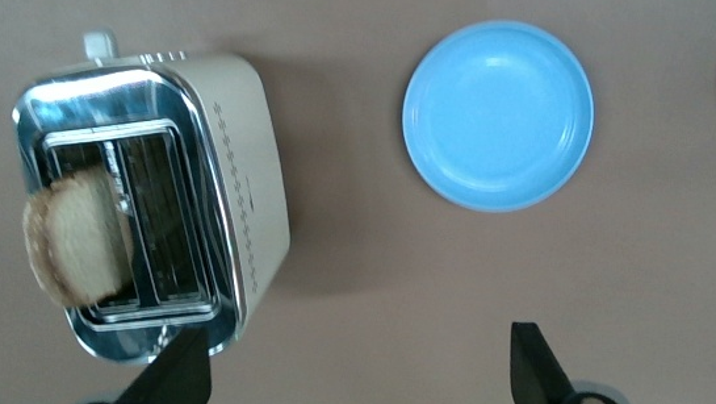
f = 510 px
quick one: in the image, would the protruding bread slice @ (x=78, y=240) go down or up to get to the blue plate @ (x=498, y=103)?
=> up
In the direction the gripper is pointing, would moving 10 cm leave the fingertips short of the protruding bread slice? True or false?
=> true
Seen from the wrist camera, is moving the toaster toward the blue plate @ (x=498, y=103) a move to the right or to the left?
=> right
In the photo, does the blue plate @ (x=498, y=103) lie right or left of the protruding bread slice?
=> right
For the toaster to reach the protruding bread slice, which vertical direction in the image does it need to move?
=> down
